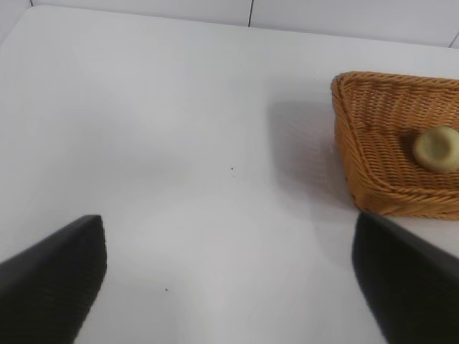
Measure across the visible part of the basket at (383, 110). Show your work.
Actual span ~ 17.8 cm
Edge pixels: (395, 74), (395, 215)
Span in pixels = 215 - 74 = 141 px
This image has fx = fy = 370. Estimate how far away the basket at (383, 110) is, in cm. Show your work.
Depth = focal length * actual span / span in pixels = 370 * 17.8 / 141 = 46.7 cm
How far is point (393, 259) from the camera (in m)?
0.099
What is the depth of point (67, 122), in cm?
48.0
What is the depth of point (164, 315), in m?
0.348
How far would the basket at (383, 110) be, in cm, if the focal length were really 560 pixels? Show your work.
Depth = focal length * actual span / span in pixels = 560 * 17.8 / 141 = 70.7 cm
